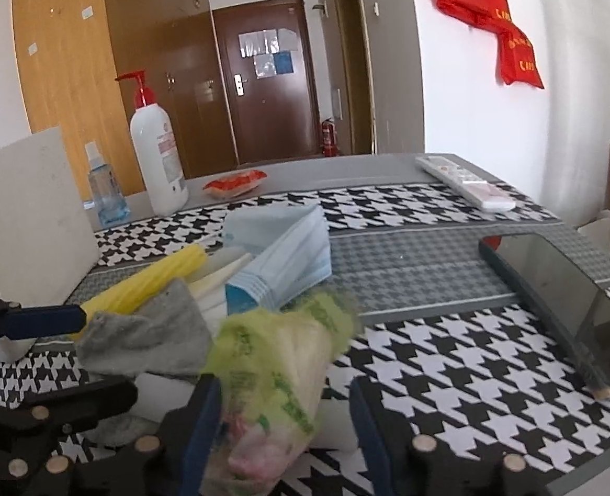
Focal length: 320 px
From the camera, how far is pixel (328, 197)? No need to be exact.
36 centimetres.
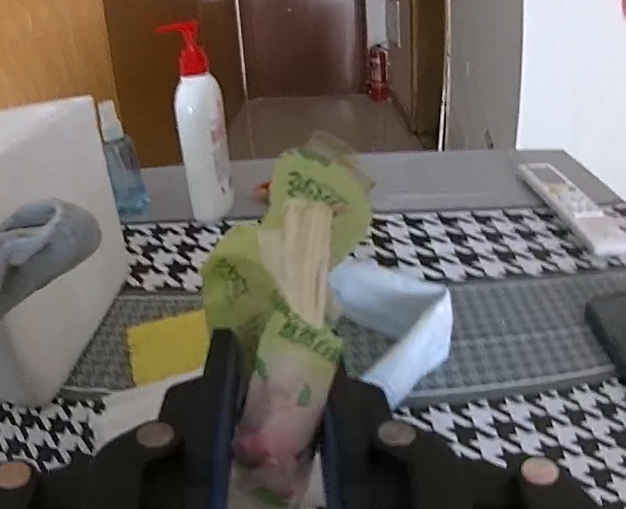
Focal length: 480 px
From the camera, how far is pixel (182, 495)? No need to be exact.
7 centimetres.
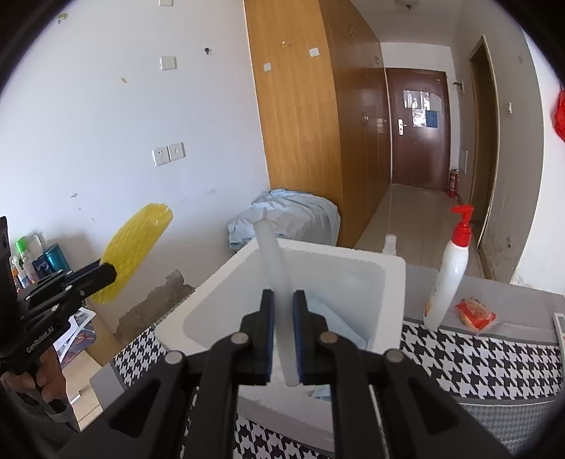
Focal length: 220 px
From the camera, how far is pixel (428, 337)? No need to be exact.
26 centimetres.
